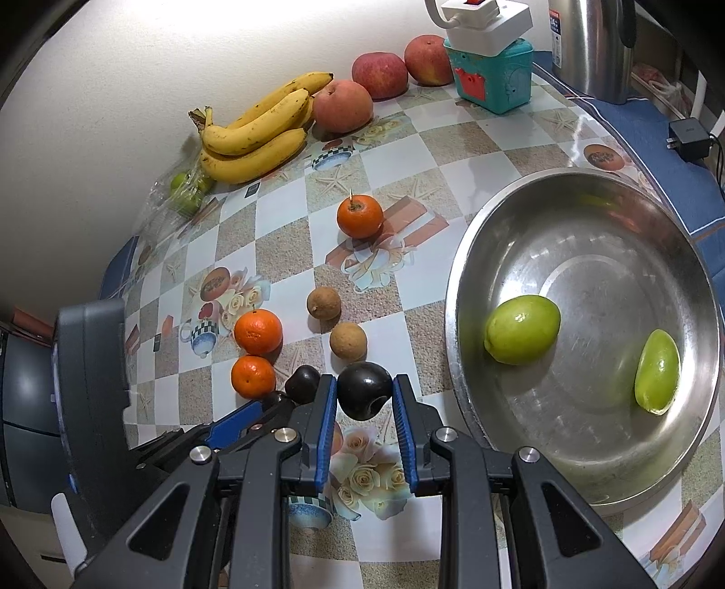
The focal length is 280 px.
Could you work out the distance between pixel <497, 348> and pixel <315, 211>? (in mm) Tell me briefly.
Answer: The 3D distance between pixel <497, 348> and pixel <315, 211> comes to 203 mm.
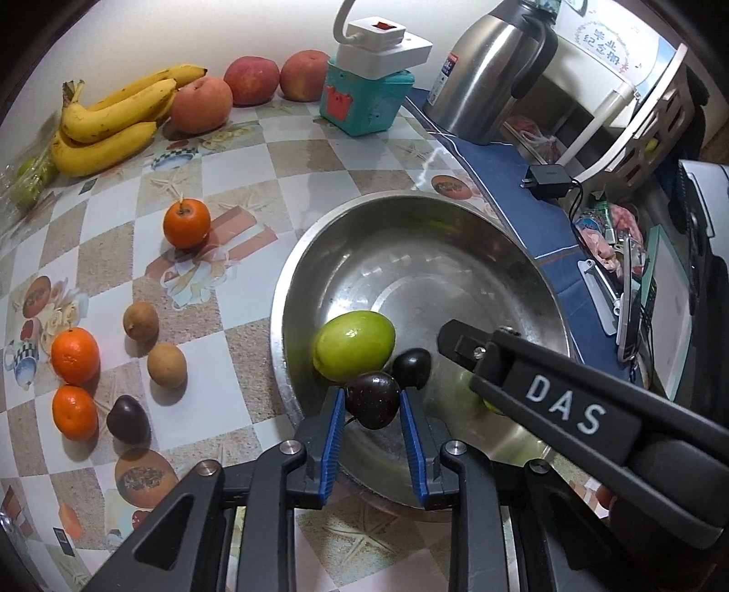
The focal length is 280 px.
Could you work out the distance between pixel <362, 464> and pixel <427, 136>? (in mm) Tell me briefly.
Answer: The 3D distance between pixel <362, 464> and pixel <427, 136> comes to 370 mm.
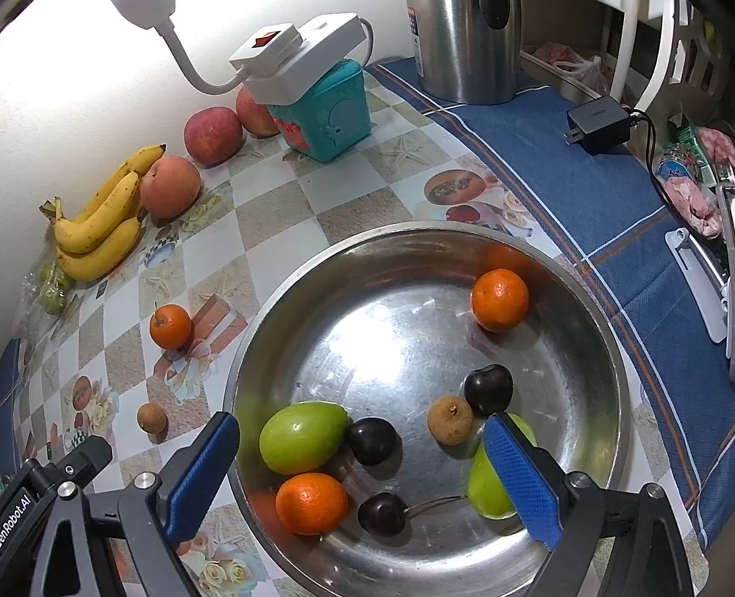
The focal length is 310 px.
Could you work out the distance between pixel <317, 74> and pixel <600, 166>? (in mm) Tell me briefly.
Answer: The 3D distance between pixel <317, 74> and pixel <600, 166> comes to 274 mm.
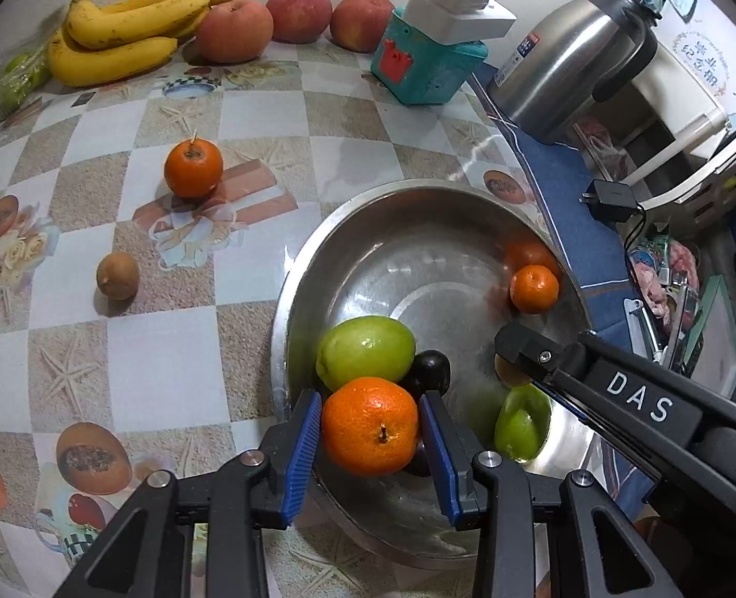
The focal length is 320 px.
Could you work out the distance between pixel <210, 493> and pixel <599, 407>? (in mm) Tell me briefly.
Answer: The 3D distance between pixel <210, 493> and pixel <599, 407> comes to 100 mm.
